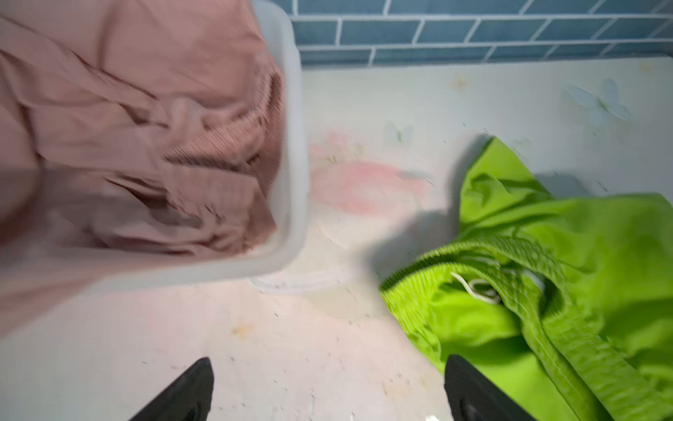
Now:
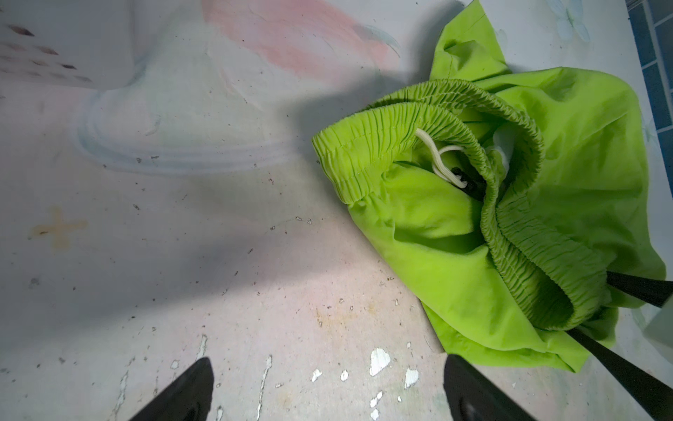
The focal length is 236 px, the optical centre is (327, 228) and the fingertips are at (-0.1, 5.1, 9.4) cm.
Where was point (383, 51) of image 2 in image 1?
[421, 186]
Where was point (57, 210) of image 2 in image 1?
[241, 318]
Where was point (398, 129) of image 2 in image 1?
[437, 277]
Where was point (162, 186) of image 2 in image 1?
[288, 301]
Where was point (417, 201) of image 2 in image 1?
[459, 317]
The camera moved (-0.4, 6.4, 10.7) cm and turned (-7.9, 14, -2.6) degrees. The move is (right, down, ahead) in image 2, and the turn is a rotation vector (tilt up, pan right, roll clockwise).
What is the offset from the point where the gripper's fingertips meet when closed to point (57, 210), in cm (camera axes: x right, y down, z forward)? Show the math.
Match in image 1: (241, 318)
Lens distortion: small
Corrected for the turn = (241, 318) rotated by (7.9, -14, 2.6) degrees = (170, 286)
Shift in x = 170 − 57 = 113 px
Pixels from centre = 170 − 327 = -157 px
Depth = (focal length × move right − pixels from centre × move ahead) ÷ shift = (236 × (-0.4) − (-157) × 10.7) ÷ 113 = (-94.4 − (-1679.9)) ÷ 113 = 1585.5 ÷ 113 = 14.0 cm
Right of the camera = (x − centre x) × depth ÷ focal length = (57 − 327) × 14.0 ÷ 236 = -16.0 cm
Down from the camera = (y − centre y) × depth ÷ focal length = (210 − 228) × 14.0 ÷ 236 = -1.1 cm
From the fingertips = (right, down, depth) − fingertips = (-16.0, -1.1, 14.0) − (-0.1, 5.1, 9.4) = (-15.9, -6.2, 4.6) cm
Is that point where the fingertips would close? no
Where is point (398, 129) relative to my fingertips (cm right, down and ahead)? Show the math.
Match in image 1: (437, 277)
Lens distortion: small, but non-square pixels can throw off triangulation
Depth ≈ 16.7 cm
Right of the camera ≈ 5.0 cm
Down from the camera ≈ -6.6 cm
From the fingertips = (right, down, depth) − fingertips = (5.0, -6.6, 16.7) − (-0.1, 5.1, 9.4) = (5.1, -11.7, 7.3) cm
Is that point where the fingertips would close? no
